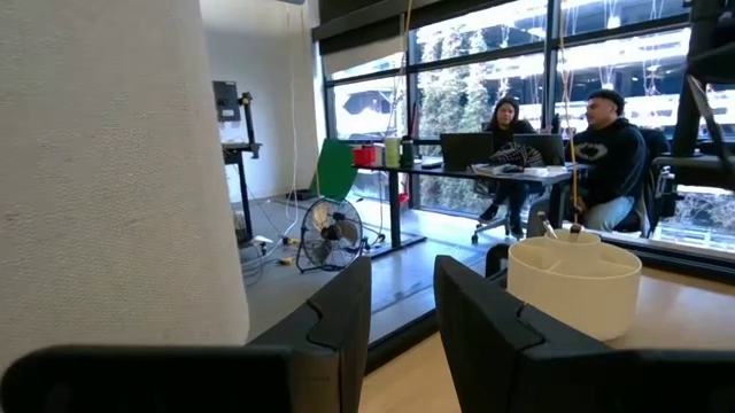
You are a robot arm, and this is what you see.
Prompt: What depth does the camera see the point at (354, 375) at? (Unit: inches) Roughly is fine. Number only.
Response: 3

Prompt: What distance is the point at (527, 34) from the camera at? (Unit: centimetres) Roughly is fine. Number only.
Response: 324

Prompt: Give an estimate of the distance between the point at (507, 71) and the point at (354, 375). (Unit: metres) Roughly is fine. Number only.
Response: 3.80

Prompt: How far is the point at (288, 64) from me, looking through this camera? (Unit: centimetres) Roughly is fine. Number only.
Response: 457

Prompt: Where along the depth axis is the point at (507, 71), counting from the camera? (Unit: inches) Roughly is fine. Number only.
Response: 134

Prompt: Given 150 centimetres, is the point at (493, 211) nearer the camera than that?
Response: No

